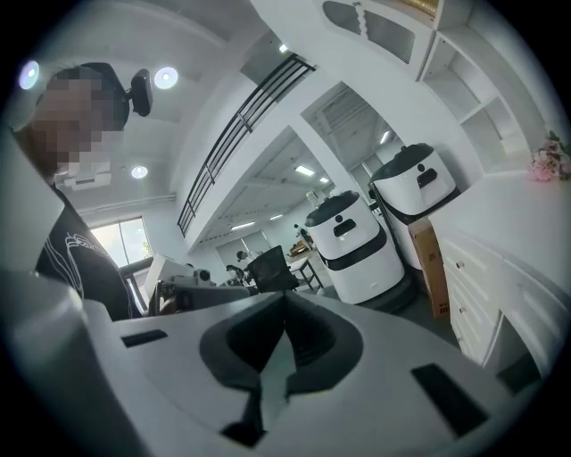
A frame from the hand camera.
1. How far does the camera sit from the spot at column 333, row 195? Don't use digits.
Ninety-nine centimetres.
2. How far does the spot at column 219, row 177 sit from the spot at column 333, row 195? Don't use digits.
Two hundred forty-seven centimetres.
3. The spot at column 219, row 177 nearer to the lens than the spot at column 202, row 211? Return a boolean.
True
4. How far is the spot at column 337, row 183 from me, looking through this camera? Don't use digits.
One hundred fifty-five centimetres.
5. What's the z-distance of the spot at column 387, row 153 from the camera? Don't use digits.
Three hundred ninety-six centimetres.
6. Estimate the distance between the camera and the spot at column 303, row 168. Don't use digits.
Three hundred thirty-seven centimetres.
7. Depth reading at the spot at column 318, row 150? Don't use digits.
One hundred fifty-six centimetres.
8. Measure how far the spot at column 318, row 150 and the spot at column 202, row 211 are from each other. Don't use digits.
Three hundred twelve centimetres.
